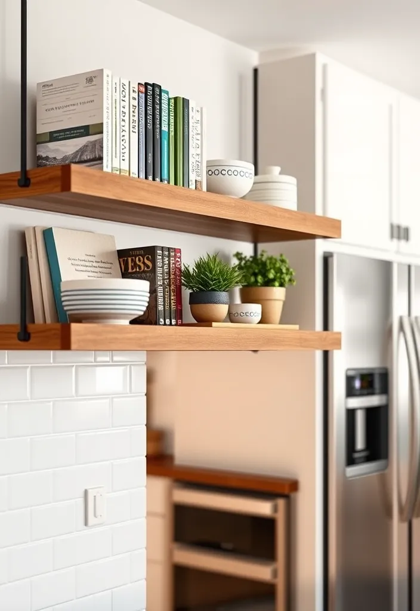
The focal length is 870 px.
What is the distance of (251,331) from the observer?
7.82 feet

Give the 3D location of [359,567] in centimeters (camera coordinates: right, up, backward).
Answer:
(53, -93, -308)

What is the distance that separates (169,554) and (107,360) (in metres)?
1.39

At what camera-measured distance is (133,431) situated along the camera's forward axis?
8.29 ft

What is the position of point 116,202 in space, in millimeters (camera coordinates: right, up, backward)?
(-222, 245, -2066)

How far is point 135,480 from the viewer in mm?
2541

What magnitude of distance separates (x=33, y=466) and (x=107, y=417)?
0.28 meters

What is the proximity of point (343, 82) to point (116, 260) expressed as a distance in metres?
1.24

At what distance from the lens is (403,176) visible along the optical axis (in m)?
3.40

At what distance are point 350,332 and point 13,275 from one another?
1361mm

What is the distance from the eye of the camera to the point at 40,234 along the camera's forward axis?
2.16m

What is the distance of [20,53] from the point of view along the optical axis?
86.0 inches

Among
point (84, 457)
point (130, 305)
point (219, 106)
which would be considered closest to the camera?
point (130, 305)

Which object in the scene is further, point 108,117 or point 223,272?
point 223,272

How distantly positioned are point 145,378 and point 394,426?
1189mm

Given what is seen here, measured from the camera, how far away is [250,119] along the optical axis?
122 inches

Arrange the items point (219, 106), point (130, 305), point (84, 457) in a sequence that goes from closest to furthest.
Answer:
point (130, 305) < point (84, 457) < point (219, 106)

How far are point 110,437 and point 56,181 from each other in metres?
0.85

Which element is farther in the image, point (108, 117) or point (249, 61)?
point (249, 61)

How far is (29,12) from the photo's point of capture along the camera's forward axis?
2.23 meters

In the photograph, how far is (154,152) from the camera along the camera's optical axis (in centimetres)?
216

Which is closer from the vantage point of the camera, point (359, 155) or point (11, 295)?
point (11, 295)

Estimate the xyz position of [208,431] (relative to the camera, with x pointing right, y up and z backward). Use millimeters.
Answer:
(-6, -488, -3354)
